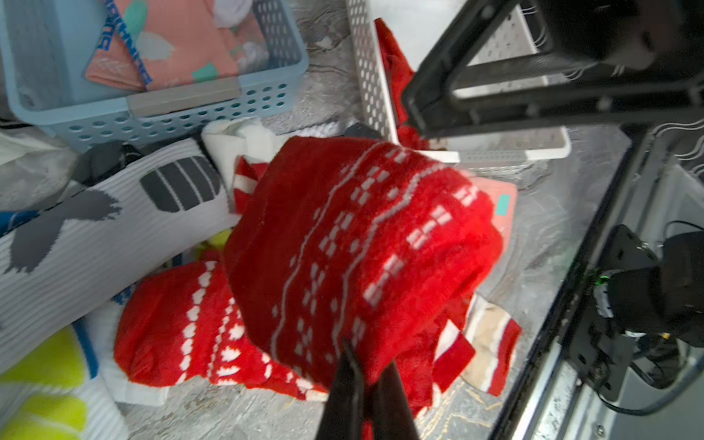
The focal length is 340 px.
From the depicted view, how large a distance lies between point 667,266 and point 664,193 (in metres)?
0.245

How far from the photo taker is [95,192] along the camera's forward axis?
0.258 metres

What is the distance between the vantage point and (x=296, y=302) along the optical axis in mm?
108

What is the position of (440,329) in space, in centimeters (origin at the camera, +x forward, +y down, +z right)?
(31.4, 9.1, 8.1)

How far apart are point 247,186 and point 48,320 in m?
0.150

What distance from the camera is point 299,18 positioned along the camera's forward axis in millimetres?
403

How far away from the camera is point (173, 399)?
28.0 cm

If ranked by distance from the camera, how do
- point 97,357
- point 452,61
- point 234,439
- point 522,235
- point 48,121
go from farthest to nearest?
point 522,235 > point 234,439 > point 97,357 > point 48,121 > point 452,61

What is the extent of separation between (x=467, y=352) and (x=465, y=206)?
26.9cm

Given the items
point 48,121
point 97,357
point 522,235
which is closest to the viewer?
point 48,121

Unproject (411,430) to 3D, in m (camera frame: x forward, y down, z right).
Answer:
(0.070, 0.038, 0.012)

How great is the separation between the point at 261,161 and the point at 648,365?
0.451 meters

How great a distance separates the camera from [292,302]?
110 mm

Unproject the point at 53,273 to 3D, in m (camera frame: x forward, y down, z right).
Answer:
(0.244, 0.032, -0.200)

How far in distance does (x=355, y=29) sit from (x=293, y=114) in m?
0.132

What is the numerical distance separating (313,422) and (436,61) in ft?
0.970

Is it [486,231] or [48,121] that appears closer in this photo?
[486,231]

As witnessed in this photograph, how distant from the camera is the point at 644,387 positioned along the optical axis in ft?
1.232

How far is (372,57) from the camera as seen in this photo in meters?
0.337

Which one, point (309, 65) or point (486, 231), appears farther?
point (309, 65)

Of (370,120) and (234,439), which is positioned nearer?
(234,439)

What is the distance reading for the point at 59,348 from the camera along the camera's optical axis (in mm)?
239

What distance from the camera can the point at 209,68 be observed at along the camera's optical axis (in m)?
0.294
